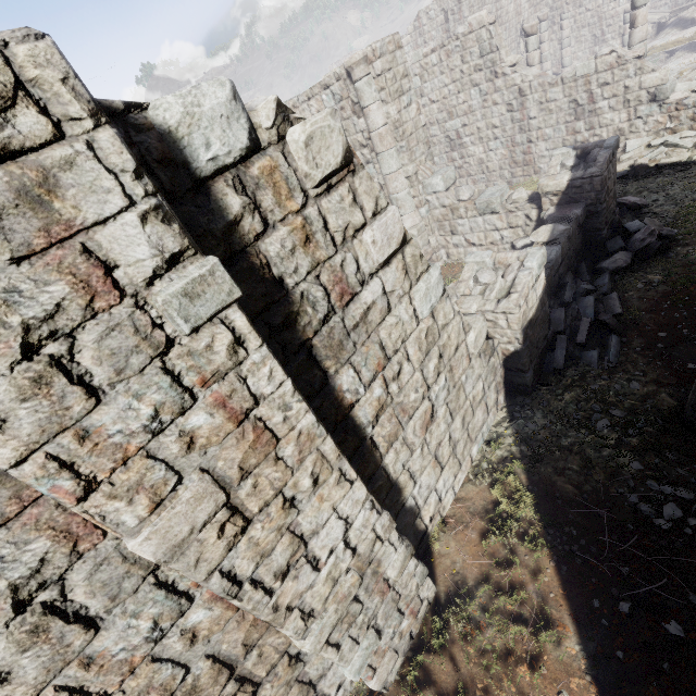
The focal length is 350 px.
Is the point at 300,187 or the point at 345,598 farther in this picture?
the point at 345,598

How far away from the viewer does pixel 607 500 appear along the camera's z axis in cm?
475

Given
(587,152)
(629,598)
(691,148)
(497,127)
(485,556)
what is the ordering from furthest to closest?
(497,127)
(691,148)
(587,152)
(485,556)
(629,598)

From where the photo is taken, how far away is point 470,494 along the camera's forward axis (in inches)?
222

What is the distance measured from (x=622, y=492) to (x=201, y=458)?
5454 mm

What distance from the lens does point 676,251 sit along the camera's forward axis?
7867mm

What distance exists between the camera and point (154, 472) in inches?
75.3

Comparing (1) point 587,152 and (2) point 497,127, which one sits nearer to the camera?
(1) point 587,152

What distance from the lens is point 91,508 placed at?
5.65 ft

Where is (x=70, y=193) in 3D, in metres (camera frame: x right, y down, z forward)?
(-1.20, -0.67, 1.50)

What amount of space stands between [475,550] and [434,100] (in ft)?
56.6

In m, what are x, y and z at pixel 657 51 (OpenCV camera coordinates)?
(17.10, -16.38, 19.23)

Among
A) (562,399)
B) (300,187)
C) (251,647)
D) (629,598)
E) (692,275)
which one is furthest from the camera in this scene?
(692,275)

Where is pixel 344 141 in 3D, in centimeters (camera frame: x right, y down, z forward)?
(-3, -177, 299)

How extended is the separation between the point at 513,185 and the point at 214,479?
1730 centimetres

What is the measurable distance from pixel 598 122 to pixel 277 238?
15.1 meters

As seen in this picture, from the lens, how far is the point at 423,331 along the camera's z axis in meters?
4.36

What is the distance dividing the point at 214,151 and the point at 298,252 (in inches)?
35.6

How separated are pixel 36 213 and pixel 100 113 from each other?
53cm

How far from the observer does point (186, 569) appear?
6.97 ft

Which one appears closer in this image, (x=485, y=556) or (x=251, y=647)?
(x=251, y=647)

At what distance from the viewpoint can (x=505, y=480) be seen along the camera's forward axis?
5559 millimetres

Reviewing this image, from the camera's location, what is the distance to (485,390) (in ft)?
19.7
